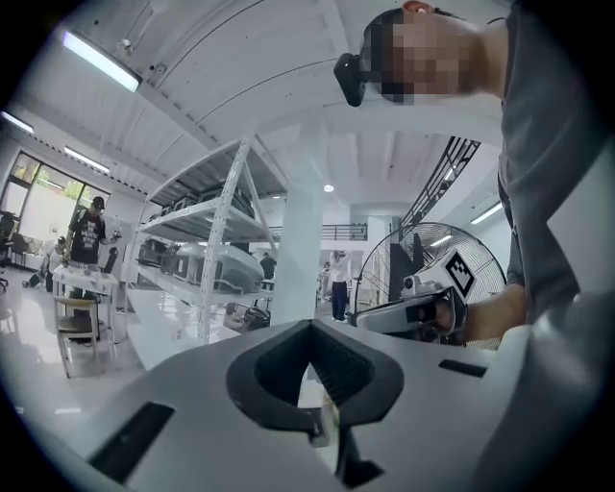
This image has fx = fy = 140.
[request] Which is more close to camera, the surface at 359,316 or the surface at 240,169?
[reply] the surface at 359,316
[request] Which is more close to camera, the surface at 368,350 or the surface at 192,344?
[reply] the surface at 368,350
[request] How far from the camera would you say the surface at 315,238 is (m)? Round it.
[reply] around 0.91m
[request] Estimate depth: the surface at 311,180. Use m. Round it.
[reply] around 0.96m
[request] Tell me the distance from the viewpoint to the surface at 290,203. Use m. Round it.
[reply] around 0.95m
